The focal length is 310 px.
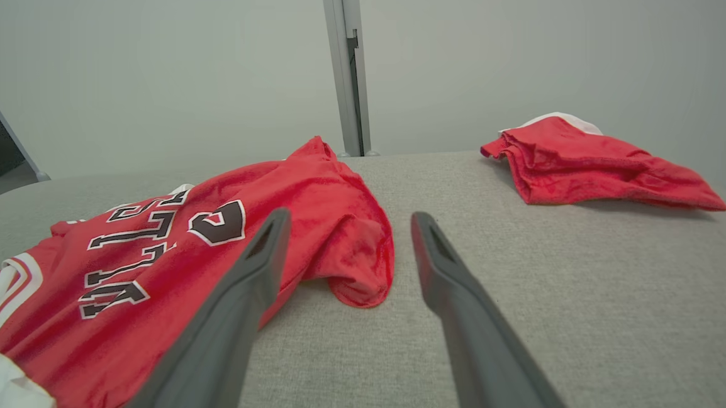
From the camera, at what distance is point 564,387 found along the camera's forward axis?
156 mm

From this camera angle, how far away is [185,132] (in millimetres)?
743

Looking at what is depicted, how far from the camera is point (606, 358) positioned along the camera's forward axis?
0.165 m

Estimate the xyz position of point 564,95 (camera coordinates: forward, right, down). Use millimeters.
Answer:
(605, 396, -215)

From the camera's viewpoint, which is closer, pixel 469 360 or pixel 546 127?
pixel 469 360

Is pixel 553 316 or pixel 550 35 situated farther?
pixel 550 35

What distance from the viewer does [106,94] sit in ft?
2.326

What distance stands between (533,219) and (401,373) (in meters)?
0.177

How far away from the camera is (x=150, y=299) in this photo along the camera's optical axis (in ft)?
0.674

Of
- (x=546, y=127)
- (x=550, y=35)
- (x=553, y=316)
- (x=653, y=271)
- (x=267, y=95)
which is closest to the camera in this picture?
(x=553, y=316)

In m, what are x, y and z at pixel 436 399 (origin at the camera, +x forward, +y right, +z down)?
(0.157, 0.037, 0.100)

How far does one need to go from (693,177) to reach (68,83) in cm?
113.1

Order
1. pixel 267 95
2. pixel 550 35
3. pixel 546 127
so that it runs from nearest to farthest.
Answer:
1. pixel 546 127
2. pixel 550 35
3. pixel 267 95

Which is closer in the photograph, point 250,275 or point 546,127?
point 250,275

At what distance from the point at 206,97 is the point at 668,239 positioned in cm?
79.4

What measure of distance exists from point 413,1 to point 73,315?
633 millimetres

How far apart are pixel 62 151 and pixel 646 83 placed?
1.423 metres

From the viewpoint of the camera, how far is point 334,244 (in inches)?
7.89

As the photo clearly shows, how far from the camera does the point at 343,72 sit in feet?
2.069

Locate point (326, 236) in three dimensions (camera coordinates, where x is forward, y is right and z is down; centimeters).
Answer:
(19.8, -2.4, 2.1)

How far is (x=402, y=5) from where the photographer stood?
551 mm

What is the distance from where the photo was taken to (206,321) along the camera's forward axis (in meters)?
0.064

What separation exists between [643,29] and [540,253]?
58.1 centimetres
